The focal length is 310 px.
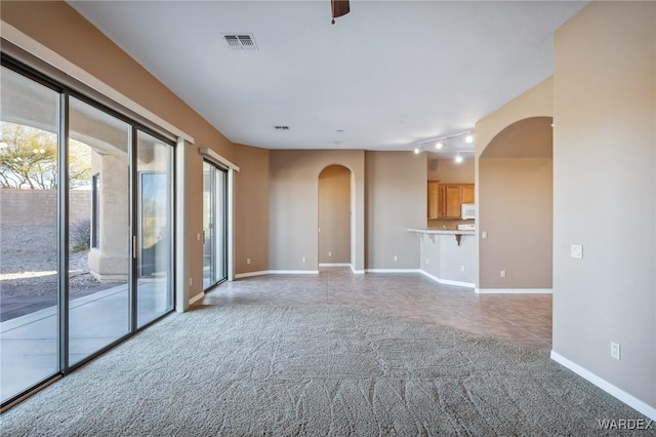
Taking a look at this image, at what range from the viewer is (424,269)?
766 cm

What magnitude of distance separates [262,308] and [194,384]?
7.07ft

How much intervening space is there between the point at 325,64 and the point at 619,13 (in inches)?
95.3

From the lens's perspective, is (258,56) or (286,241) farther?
(286,241)

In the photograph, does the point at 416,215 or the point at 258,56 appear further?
the point at 416,215

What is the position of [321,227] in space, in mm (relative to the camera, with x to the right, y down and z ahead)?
(-201, 263, 9508)

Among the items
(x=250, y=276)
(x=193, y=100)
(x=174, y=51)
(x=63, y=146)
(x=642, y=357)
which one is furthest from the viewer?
(x=250, y=276)

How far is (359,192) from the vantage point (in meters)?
7.91

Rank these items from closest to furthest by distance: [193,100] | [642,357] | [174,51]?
1. [642,357]
2. [174,51]
3. [193,100]

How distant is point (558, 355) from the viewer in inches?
113

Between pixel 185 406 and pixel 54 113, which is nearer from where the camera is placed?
pixel 185 406

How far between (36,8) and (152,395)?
281 centimetres

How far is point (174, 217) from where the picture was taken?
4492mm

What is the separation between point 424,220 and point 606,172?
5769 millimetres

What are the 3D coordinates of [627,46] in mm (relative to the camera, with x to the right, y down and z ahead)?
(2104, -1205, 2211)

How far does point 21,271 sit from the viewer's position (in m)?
2.91

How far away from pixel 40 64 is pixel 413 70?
10.9 ft

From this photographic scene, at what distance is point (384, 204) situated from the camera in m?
8.12

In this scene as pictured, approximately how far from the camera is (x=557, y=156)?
290cm

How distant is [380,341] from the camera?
132 inches

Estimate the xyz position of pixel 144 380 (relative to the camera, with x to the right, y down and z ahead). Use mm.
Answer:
(-1480, 1298, 2533)

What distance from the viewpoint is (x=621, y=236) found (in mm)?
2242

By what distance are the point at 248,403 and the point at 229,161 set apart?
5315 millimetres
